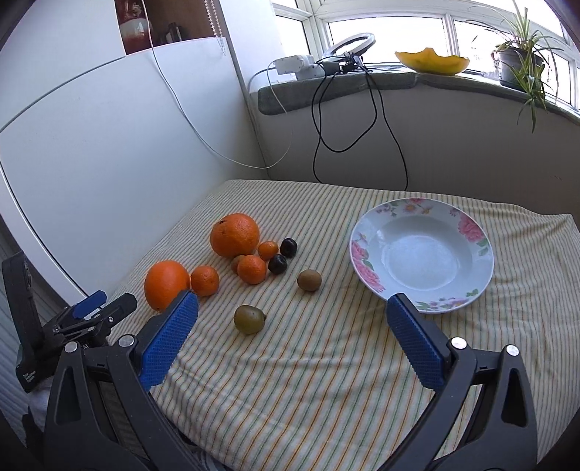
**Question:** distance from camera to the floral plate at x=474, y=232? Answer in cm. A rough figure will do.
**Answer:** 21

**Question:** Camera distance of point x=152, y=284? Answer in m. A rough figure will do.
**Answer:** 0.25

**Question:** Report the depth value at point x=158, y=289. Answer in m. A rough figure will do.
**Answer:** 0.24

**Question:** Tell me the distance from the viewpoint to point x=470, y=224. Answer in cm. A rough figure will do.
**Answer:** 22

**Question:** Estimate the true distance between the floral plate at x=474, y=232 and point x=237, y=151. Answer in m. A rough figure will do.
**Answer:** 0.58

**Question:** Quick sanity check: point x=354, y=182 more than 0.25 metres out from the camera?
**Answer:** Yes

